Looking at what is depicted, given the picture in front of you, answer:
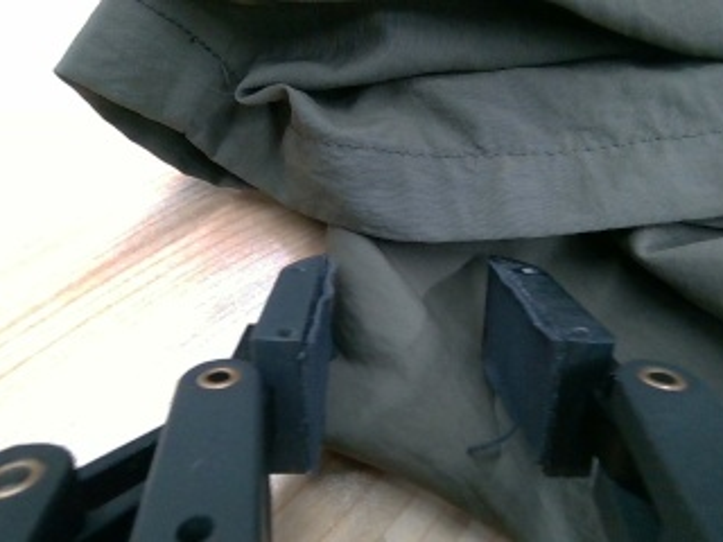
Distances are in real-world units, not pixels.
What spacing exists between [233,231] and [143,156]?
0.037m

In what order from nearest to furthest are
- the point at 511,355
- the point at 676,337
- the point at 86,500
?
the point at 86,500
the point at 511,355
the point at 676,337

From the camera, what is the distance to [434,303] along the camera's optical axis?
10.8 cm

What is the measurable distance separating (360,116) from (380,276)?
0.103 feet

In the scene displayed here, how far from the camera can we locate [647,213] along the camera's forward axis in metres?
0.087

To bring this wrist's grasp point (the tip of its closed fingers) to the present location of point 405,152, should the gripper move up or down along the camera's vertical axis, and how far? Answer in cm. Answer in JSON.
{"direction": "up", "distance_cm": 2.9}

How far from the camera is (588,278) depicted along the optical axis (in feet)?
0.379

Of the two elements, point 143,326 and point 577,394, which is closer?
point 577,394

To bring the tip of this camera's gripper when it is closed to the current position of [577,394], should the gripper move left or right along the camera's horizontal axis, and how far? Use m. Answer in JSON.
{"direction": "right", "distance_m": 0.021}

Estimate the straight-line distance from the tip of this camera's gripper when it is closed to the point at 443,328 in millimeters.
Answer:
12

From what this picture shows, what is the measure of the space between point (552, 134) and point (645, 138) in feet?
0.056

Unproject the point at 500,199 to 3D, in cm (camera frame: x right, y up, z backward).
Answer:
(2.5, 1.3, -8.7)

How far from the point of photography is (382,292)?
0.099m

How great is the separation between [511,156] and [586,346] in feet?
0.121

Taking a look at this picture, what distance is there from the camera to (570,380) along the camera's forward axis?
0.230ft

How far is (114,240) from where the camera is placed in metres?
0.127

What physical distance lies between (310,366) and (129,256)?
0.076 meters

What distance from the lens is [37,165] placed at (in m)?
0.135

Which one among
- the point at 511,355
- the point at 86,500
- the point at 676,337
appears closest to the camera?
the point at 86,500

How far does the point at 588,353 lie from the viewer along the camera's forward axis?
69 millimetres

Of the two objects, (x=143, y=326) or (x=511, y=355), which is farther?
(x=143, y=326)

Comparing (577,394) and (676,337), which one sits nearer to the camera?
(577,394)

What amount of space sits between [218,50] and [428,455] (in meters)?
0.084

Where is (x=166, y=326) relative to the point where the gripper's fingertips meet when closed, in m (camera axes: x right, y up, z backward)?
(-0.057, -0.006, -0.004)

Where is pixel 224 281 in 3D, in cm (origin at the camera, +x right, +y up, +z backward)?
(-3.5, -0.3, -12.4)

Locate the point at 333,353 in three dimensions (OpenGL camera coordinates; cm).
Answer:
(-0.5, -1.6, -9.5)

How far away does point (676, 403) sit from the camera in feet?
0.200
